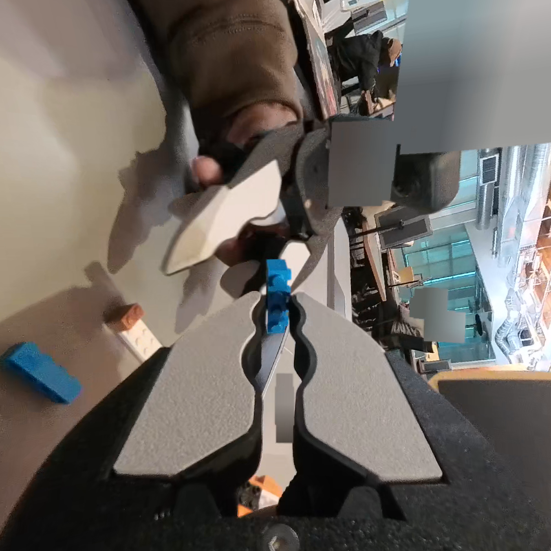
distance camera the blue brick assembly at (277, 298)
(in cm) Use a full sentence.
From the lens, the blue brick assembly at (277, 298) is about 13.2 centimetres away.

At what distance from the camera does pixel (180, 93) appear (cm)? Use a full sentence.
From where the picture was taken, pixel (180, 93) is about 30.7 centimetres away.

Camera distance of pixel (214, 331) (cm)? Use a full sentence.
The estimated depth of pixel (214, 331) from the camera is 10.1 centimetres.

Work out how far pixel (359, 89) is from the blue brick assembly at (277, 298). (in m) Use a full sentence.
The real-world distance between pixel (359, 89) and the blue brick assembly at (277, 298) is approximately 4.459 metres.

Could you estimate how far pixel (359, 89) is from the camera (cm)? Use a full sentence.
The distance from the camera to pixel (359, 89) is 398.0 centimetres.

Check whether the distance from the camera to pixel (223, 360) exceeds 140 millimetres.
No.

